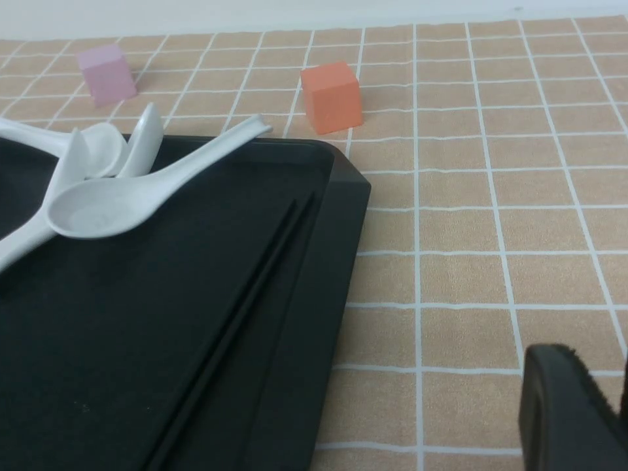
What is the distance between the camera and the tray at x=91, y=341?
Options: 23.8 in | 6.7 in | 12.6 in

12.6 in

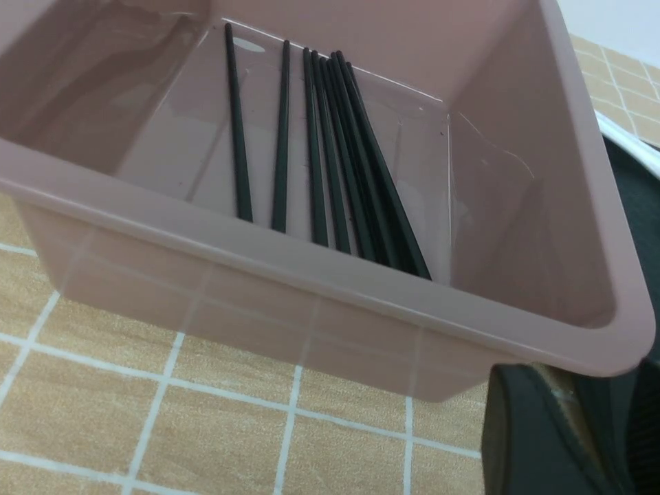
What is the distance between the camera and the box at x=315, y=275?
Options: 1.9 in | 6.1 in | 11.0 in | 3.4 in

6.1 in

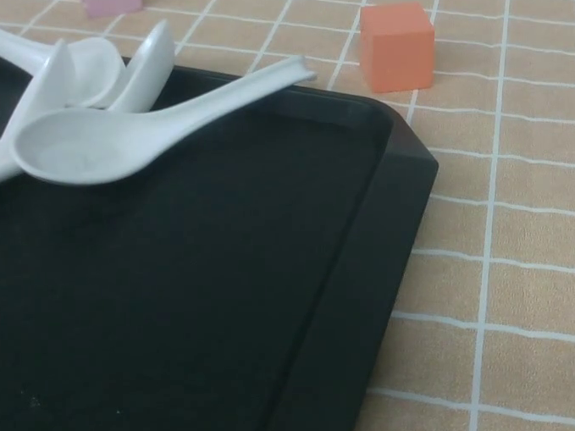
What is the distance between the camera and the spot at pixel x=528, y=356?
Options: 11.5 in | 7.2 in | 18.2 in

11.5 in

